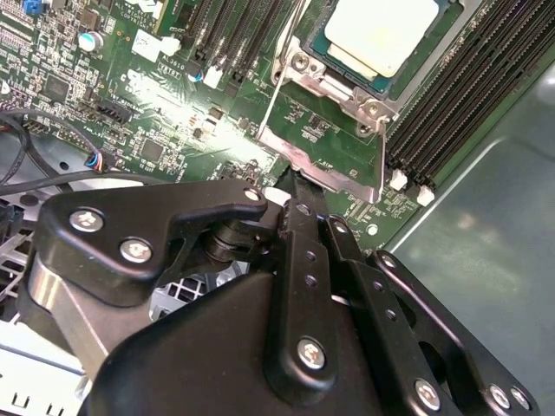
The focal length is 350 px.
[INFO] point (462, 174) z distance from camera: 8.0 inches
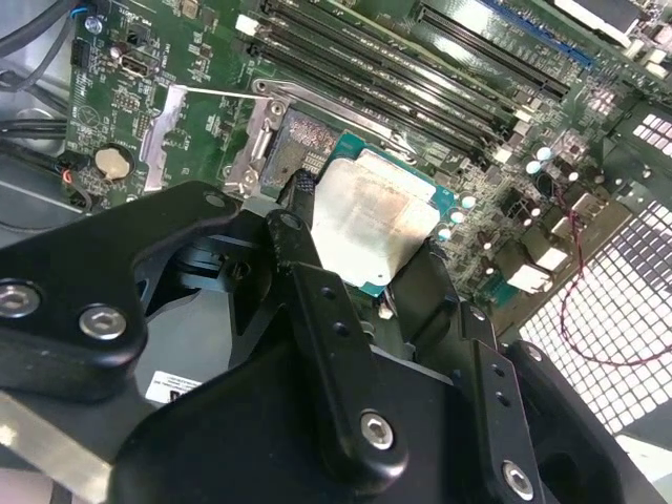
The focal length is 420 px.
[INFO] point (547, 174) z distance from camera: 9.6 inches
